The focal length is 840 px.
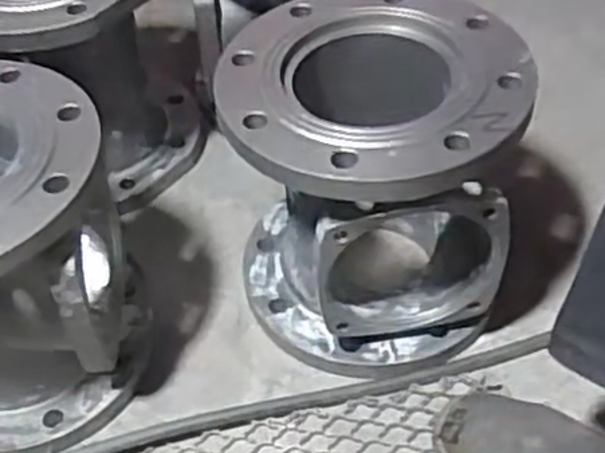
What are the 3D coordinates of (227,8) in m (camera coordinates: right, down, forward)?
(-0.081, -0.233, 0.902)

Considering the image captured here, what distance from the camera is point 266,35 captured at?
713 mm

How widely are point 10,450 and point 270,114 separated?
0.367 meters

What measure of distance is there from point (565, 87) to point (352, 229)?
55.4 cm

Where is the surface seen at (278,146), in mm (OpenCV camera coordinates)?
(-18, -58, 616)

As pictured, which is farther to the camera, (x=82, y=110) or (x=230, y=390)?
(x=230, y=390)

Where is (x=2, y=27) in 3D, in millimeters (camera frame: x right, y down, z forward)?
(-271, -180, 748)

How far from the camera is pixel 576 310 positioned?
56.4 centimetres

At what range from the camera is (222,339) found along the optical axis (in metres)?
0.809

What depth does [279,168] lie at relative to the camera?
61.0 centimetres

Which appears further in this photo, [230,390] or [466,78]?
[230,390]

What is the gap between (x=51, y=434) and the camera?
0.711 meters

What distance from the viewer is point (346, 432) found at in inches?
28.41

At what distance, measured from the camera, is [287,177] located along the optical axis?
0.610 metres

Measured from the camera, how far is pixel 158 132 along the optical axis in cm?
95.3

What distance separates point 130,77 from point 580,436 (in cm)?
57.8

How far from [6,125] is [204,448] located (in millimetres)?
317

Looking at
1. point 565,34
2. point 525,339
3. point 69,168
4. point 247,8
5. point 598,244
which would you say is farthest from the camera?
point 565,34

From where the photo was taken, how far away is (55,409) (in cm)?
72.5

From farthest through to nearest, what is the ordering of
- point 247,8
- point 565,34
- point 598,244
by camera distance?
point 565,34
point 247,8
point 598,244

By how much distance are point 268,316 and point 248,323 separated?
1.46 inches

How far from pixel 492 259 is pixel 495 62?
0.523 ft
